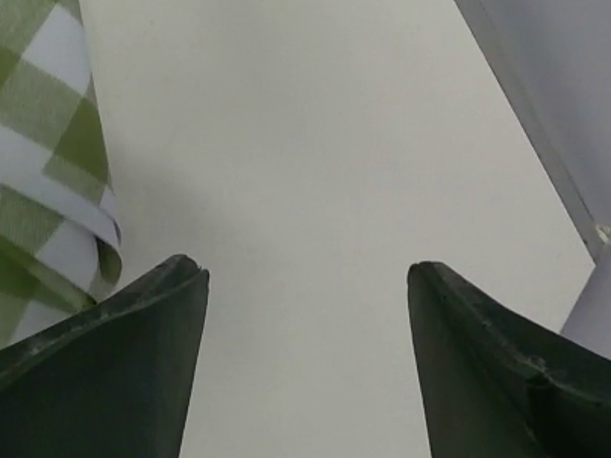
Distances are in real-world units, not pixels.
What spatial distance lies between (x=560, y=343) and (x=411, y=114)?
0.939ft

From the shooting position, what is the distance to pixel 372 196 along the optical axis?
1.169 ft

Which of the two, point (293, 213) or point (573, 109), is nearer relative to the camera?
point (293, 213)

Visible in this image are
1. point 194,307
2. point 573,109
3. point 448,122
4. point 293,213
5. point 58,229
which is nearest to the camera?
point 194,307

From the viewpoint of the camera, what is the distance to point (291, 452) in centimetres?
37.3

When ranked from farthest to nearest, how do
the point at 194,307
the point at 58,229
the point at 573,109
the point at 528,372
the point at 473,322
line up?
the point at 573,109 > the point at 58,229 > the point at 194,307 > the point at 473,322 > the point at 528,372

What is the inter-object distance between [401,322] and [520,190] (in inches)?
5.82

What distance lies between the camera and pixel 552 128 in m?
0.47

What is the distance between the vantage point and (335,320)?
368mm

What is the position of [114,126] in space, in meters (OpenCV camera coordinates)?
(-0.079, -0.042, 0.246)

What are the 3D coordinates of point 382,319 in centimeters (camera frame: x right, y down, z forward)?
(5.2, 6.0, 39.4)

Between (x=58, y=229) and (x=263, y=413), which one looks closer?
(x=58, y=229)

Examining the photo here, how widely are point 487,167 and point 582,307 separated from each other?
0.882ft

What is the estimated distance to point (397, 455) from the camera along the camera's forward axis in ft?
1.46

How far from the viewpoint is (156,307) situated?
0.11m

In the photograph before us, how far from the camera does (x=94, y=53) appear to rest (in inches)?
9.13

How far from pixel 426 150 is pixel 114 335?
312 millimetres

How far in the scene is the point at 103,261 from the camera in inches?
9.92

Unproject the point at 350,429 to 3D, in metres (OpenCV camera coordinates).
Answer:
(0.031, 0.134, 0.403)

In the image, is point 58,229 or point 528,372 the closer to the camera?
point 528,372

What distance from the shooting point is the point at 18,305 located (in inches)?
9.52

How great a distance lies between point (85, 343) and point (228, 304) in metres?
0.23

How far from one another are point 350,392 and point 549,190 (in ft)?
0.79
